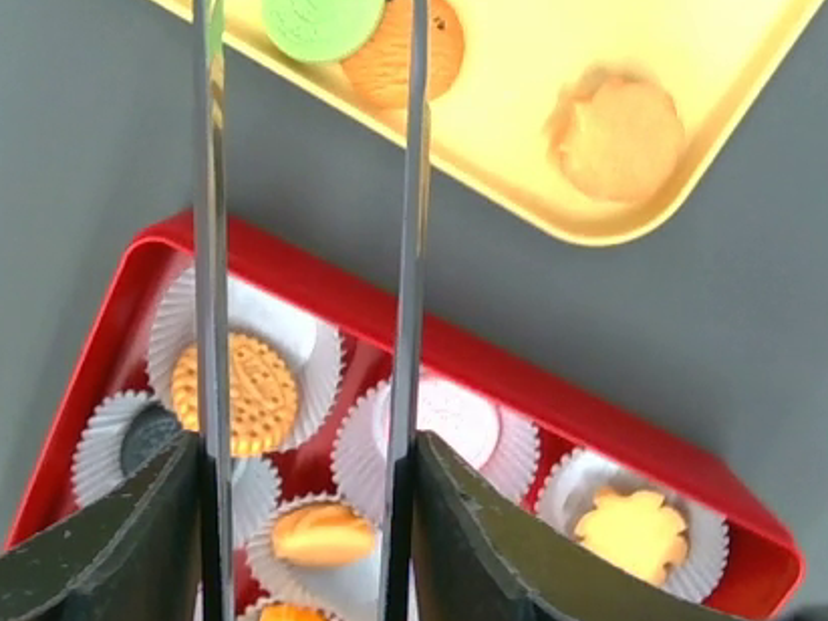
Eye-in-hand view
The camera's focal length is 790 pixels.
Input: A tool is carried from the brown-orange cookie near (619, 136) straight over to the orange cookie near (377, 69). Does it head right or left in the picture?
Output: left
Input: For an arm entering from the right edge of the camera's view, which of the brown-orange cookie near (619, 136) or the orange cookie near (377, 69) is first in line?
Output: the brown-orange cookie
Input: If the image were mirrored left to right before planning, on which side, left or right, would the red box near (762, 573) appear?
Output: left
